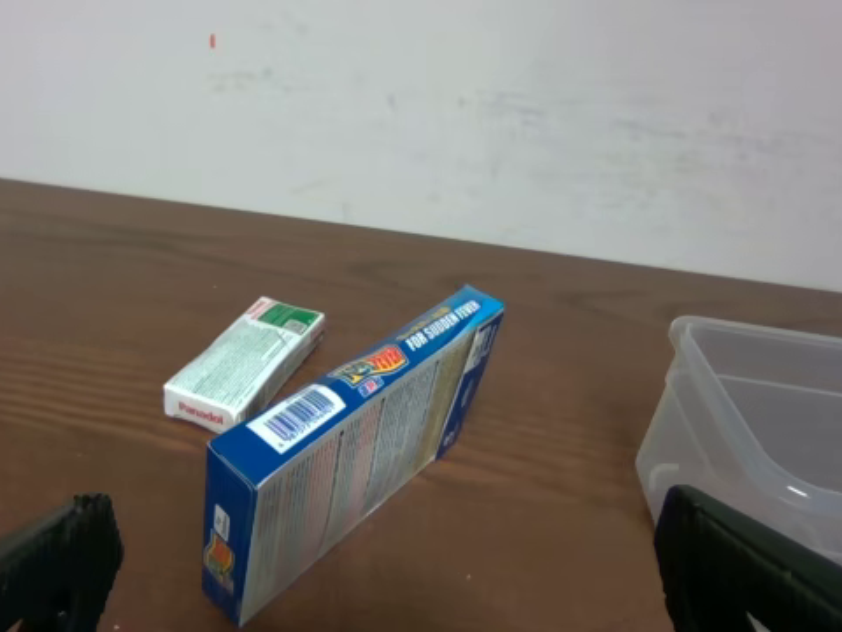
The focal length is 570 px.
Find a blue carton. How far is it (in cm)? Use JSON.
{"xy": [306, 467], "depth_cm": 20.8}
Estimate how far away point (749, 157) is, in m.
0.552
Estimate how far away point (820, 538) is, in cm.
21.0
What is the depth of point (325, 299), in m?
0.482
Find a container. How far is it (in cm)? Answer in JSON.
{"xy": [793, 420], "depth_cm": 33.4}
